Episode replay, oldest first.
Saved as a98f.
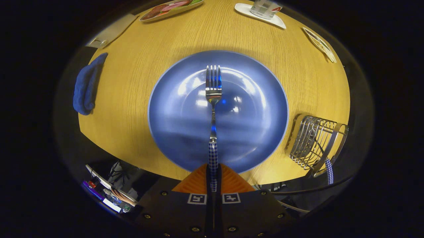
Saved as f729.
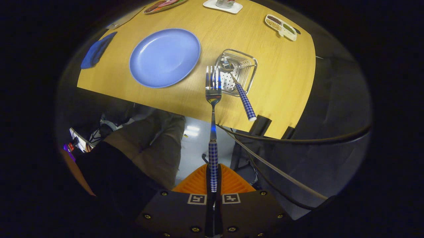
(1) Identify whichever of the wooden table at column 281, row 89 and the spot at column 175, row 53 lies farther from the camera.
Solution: In terms of distance to the camera, between the wooden table at column 281, row 89 and the spot at column 175, row 53 the larger belongs to the wooden table at column 281, row 89.
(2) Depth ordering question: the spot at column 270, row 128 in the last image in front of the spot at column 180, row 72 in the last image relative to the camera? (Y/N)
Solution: N
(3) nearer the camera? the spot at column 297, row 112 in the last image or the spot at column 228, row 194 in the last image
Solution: From the camera's viewpoint, the closer of the spot at column 297, row 112 in the last image and the spot at column 228, row 194 in the last image is the spot at column 228, row 194 in the last image.
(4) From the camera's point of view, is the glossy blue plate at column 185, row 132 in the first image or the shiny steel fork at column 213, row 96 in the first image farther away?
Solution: Out of the shiny steel fork at column 213, row 96 in the first image and the glossy blue plate at column 185, row 132 in the first image, the one further from the camera is the glossy blue plate.
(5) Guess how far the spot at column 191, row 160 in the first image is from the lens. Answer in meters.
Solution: By my estimate, the spot at column 191, row 160 in the first image is 0.166 meters from the camera.
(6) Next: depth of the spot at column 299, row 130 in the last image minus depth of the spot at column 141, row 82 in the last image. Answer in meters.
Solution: The front-to-back separation from the spot at column 141, row 82 in the last image back to the spot at column 299, row 130 in the last image is 0.169 meters.
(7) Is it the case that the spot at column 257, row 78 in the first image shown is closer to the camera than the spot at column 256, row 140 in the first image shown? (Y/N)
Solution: Y
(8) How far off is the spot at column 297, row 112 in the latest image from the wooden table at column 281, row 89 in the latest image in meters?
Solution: A straight line from the wooden table at column 281, row 89 in the latest image to the spot at column 297, row 112 in the latest image would be 0.152 meters long.
